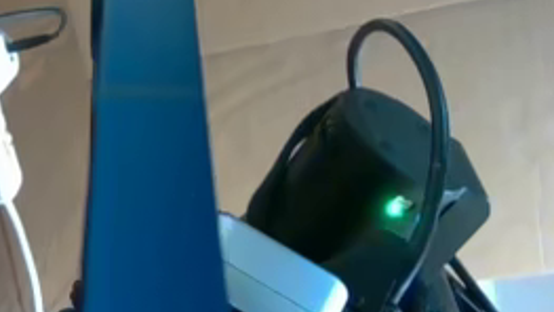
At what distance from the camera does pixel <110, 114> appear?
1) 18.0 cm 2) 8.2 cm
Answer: 2
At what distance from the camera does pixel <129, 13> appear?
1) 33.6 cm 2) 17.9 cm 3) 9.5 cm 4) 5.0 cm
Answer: 3
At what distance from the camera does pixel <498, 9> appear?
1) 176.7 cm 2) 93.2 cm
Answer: 2
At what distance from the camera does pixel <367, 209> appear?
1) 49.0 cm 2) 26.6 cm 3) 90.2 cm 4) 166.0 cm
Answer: 2
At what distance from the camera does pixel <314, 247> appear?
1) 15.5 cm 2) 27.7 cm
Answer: 2
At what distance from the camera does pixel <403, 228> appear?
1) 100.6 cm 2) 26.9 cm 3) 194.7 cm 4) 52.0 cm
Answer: 2
